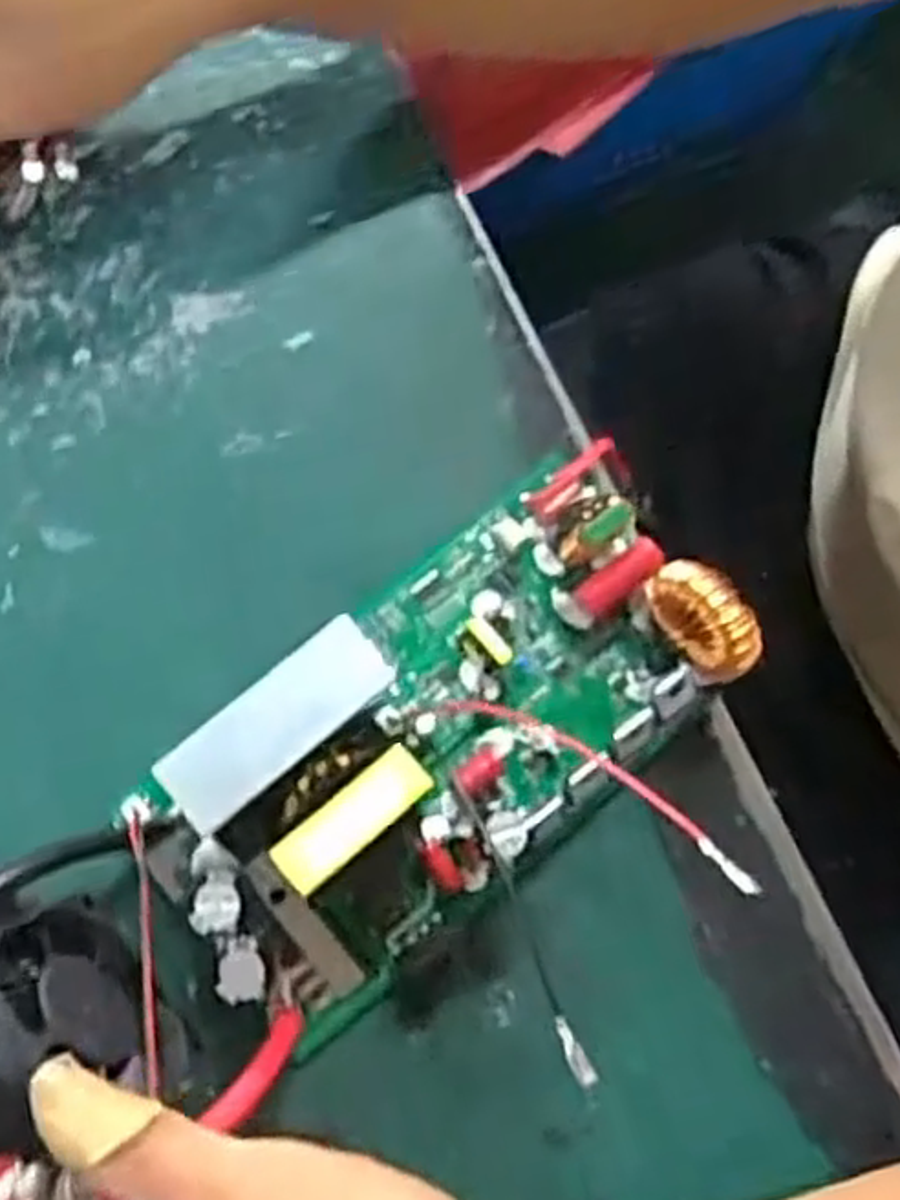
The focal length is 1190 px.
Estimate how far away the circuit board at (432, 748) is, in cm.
35.4
